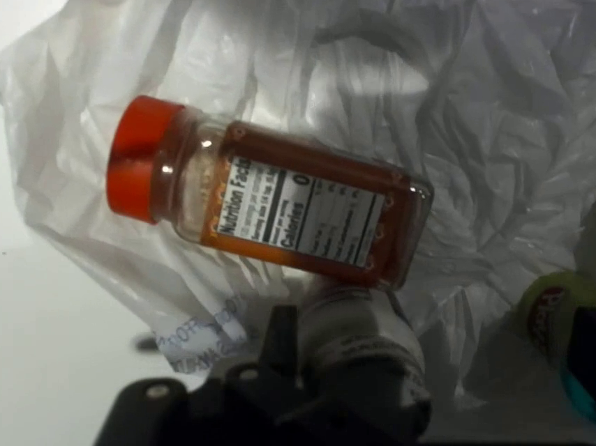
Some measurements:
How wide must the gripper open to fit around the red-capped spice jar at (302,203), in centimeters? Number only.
4.4

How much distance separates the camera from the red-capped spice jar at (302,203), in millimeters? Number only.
169

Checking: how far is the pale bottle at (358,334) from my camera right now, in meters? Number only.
0.158

